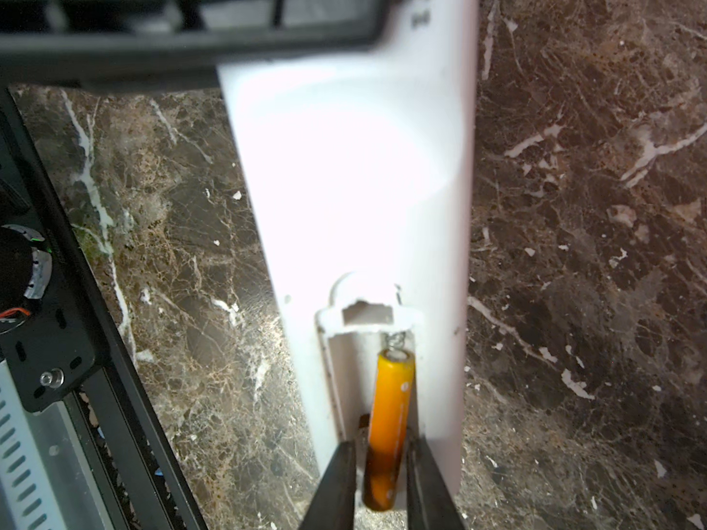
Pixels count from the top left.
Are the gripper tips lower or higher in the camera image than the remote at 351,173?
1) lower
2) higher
1)
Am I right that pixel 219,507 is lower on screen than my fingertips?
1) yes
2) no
1)
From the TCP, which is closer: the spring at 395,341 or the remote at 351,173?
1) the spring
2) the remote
1)
